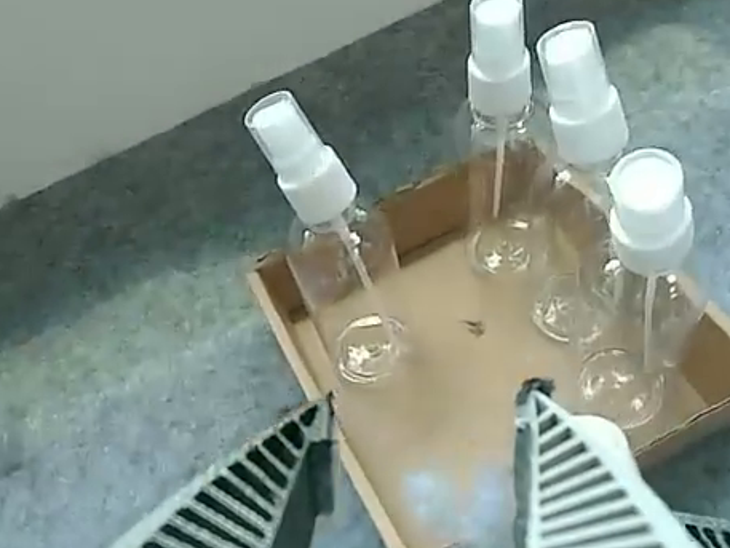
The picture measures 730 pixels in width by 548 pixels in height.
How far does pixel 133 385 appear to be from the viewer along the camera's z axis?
0.352 meters

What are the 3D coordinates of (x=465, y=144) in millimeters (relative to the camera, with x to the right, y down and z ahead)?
(43, -55, 310)

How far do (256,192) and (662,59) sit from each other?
9.55 inches

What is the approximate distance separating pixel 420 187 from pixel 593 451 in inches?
9.78

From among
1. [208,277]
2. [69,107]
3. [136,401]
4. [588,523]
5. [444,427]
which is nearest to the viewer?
[588,523]

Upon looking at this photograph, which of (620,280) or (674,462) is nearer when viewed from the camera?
(620,280)

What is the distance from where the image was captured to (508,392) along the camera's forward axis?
31.6 cm

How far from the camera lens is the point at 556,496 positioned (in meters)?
0.100

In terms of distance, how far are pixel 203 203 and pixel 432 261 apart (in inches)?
5.57

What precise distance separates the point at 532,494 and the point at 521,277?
0.838 feet

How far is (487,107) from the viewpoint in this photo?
0.287 m

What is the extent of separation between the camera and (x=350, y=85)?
45.4 centimetres

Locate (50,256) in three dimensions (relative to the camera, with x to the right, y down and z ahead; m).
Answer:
(-0.180, -0.010, 0.412)

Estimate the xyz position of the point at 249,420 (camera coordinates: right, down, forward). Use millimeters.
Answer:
(-53, 68, 330)

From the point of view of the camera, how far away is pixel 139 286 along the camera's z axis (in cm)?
38.9

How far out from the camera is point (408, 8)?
0.481m

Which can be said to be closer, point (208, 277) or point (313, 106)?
point (208, 277)

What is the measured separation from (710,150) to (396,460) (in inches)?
8.95

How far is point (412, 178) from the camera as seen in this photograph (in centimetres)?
40.1

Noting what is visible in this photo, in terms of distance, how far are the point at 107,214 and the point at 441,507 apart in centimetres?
26.0

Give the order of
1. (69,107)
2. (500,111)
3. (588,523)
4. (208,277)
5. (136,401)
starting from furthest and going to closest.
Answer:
(69,107)
(208,277)
(136,401)
(500,111)
(588,523)

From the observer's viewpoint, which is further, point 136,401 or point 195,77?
point 195,77

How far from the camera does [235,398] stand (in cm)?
33.8
